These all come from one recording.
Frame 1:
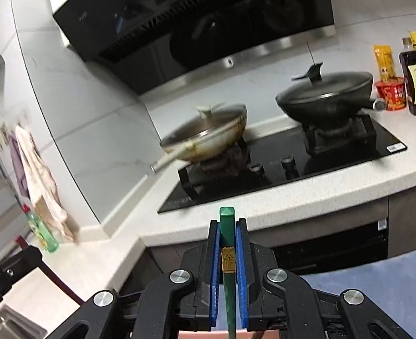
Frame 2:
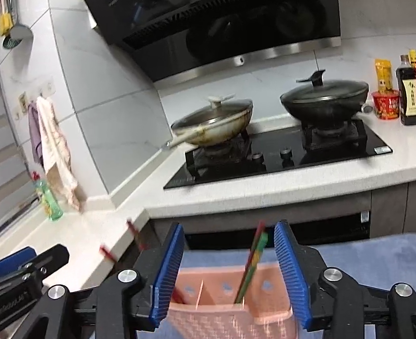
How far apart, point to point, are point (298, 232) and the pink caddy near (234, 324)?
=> 46.5cm.
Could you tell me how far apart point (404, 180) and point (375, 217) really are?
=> 14.1cm.
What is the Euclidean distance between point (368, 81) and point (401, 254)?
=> 87.9cm.
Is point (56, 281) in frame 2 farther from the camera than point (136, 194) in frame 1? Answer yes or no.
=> No.
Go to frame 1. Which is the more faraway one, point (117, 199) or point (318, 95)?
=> Point (117, 199).
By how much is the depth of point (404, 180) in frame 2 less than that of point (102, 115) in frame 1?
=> 36.7cm.
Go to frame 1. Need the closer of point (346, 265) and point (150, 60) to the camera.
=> Point (346, 265).
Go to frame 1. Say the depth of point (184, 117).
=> 113.7cm.
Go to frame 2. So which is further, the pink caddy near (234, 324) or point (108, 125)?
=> Point (108, 125).
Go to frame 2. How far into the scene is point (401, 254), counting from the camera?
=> 34.7cm.
